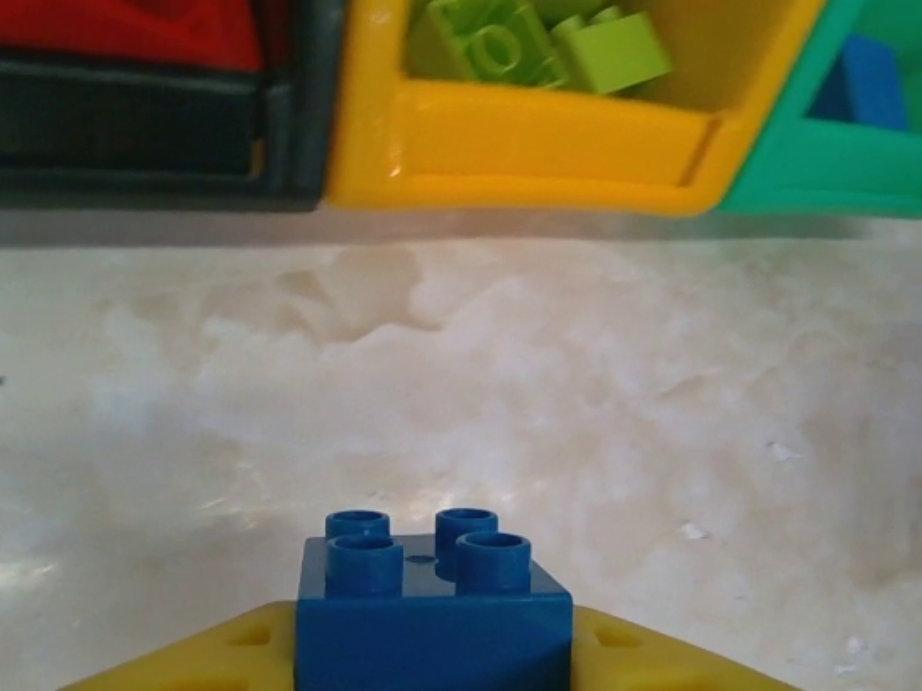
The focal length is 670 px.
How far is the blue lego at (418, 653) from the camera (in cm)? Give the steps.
True size: about 3.1 cm
Edge pixels: (295, 653), (570, 653)
Size in pixels = 570 - 295 = 275 px
Distance = focal length * true size / size in pixels = 670 * 3.1 / 275 = 7.6 cm
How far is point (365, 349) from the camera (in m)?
0.18
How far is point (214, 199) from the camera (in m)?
0.14
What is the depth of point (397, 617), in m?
0.07
